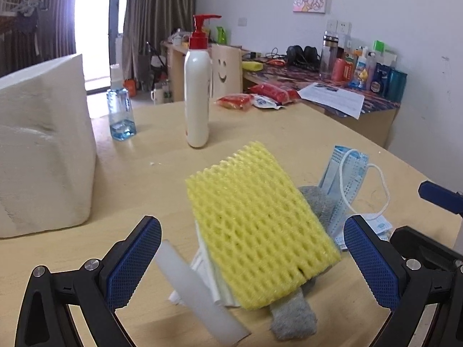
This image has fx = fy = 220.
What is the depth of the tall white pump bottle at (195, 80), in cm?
30.5
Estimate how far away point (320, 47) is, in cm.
118.6
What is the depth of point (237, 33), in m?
1.99
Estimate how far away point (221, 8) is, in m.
2.17
